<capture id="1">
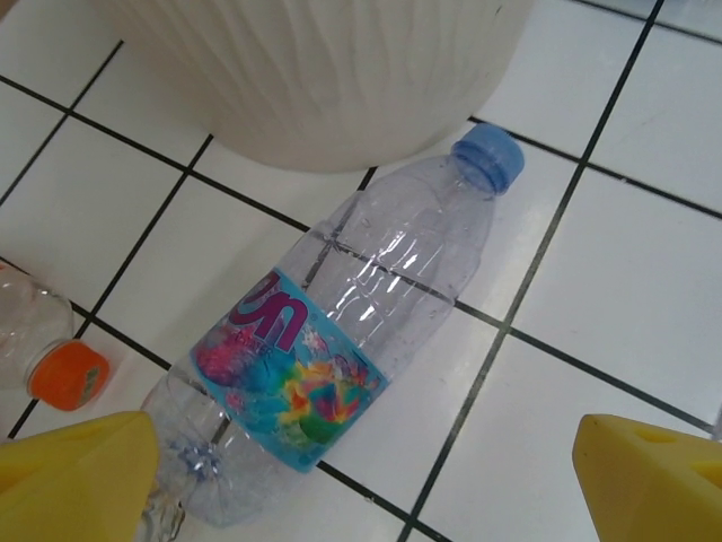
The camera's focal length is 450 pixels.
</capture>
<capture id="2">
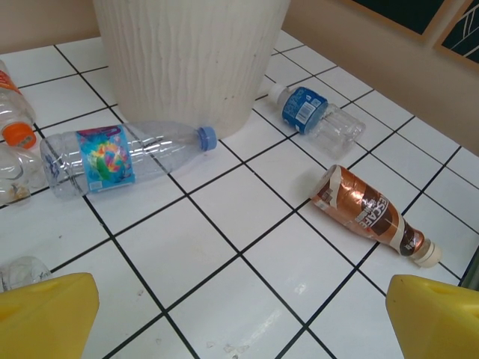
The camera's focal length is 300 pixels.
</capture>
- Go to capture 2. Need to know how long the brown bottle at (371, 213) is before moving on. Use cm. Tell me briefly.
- The actual length of the brown bottle at (371, 213) is close to 16.7 cm.
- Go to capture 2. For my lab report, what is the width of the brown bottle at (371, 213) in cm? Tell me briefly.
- In reality, the brown bottle at (371, 213) is 5.0 cm wide.
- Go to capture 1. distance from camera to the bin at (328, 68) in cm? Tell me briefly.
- The bin at (328, 68) is at a depth of 16.0 cm.
